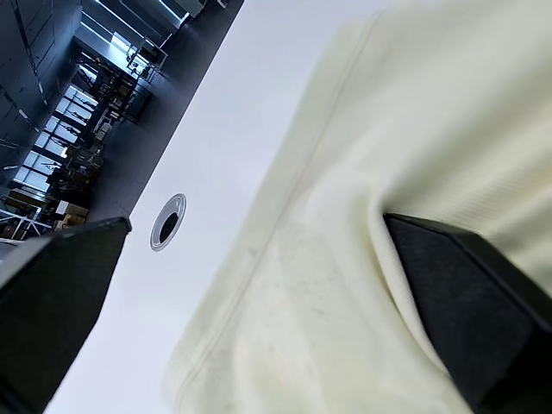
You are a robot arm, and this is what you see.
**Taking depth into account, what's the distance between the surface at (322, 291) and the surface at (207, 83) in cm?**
37.5

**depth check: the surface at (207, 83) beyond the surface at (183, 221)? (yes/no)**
yes

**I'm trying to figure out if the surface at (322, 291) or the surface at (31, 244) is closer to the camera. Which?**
surface at (31, 244)

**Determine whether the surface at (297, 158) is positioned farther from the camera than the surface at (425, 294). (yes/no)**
yes

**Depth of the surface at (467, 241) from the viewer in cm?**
6.1

